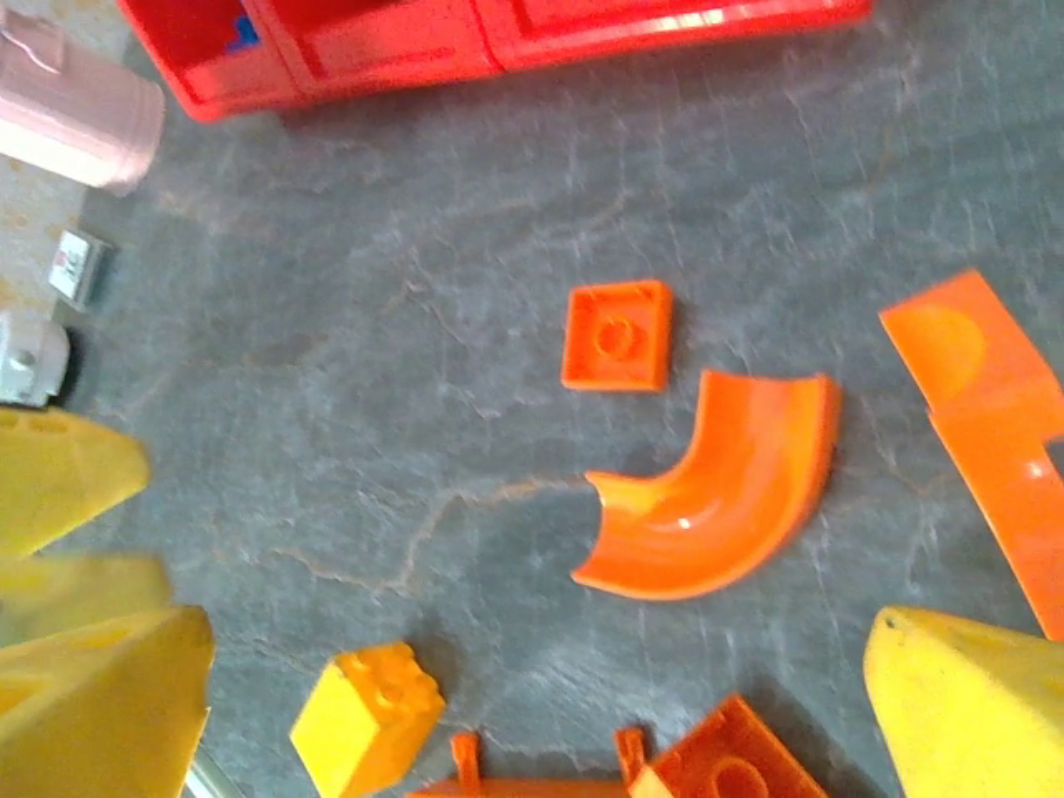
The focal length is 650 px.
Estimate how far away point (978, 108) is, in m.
0.162
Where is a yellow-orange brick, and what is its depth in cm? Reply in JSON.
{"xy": [369, 715], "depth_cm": 20.9}
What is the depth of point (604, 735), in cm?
19.4
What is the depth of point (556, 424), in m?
0.223
